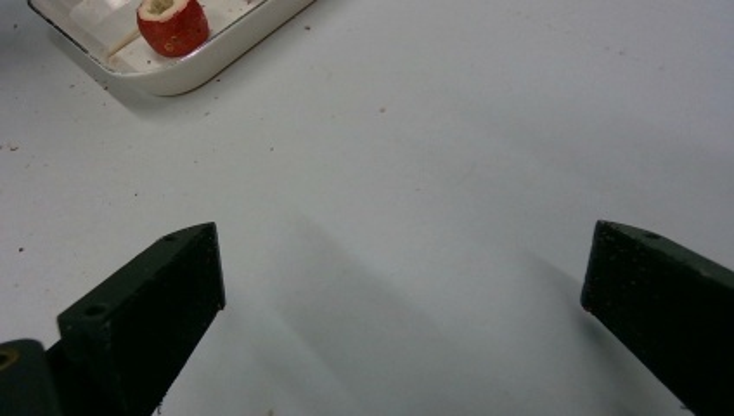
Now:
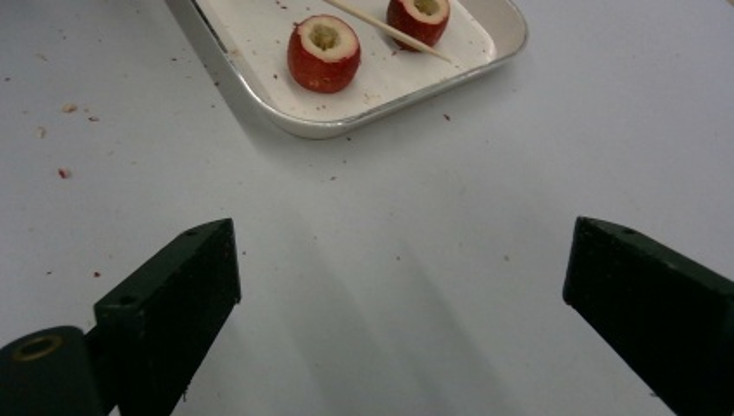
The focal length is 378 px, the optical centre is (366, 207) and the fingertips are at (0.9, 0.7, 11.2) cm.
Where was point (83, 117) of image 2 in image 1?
[7, 150]
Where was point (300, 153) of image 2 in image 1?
[177, 107]
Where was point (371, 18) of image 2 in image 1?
out of view
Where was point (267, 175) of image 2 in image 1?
[151, 133]
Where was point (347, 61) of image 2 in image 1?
[181, 14]
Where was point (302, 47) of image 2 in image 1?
[140, 19]
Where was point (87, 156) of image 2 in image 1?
[12, 174]
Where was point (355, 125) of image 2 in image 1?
[217, 64]
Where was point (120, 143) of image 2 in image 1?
[34, 156]
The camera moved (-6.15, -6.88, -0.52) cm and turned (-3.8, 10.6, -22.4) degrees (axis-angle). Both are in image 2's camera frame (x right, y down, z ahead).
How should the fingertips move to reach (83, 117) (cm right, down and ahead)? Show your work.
Same point in image 1: (7, 150)
Lens distortion: small
With the camera's turn undone = (7, 150) rotated by (3.8, -10.6, 22.4) degrees = (-96, -75)
Shift in y = -75 − 117 = -192 px
Pixels from centre = -75 − 207 = -282 px
Depth = (focal length × move down − pixels from centre × move ahead) ÷ shift = (378 × (-6.88) − (-282) × (-0.52)) ÷ (-192) = (-2600.64 − 146.64) ÷ (-192) = -2747.28 ÷ (-192) = 14.3 cm
Right of the camera = (x − centre x) × depth ÷ focal length = (83 − 366) × 14.3 ÷ 378 = -10.7 cm
Down from the camera = (y − centre y) × depth ÷ focal length = (117 − 207) × 14.3 ÷ 378 = -3.4 cm
Offset = (right, down, depth) − fingertips = (-10.7, -3.4, 14.3) − (0.9, 0.7, 11.2) = (-11.6, -4.1, 3.1) cm
Would the fingertips close on that exact spot? no
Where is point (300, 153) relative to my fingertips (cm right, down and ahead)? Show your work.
Same point in image 1: (177, 107)
Lens distortion: small
With the camera's turn undone = (177, 107) rotated by (3.8, -10.6, 22.4) degrees = (143, -21)
Shift in y = -21 − 153 = -174 px
Pixels from centre = -21 − 207 = -228 px
Depth = (focal length × move down − pixels from centre × move ahead) ÷ shift = (378 × (-6.88) − (-228) × (-0.52)) ÷ (-174) = (-2600.64 − 118.56) ÷ (-174) = -2719.2 ÷ (-174) = 15.6 cm
Right of the camera = (x − centre x) × depth ÷ focal length = (300 − 366) × 15.6 ÷ 378 = -2.7 cm
Down from the camera = (y − centre y) × depth ÷ focal length = (153 − 207) × 15.6 ÷ 378 = -2.2 cm
Offset = (right, down, depth) − fingertips = (-2.7, -2.2, 15.6) − (0.9, 0.7, 11.2) = (-3.6, -2.9, 4.4) cm
Would the fingertips close on that exact spot? no
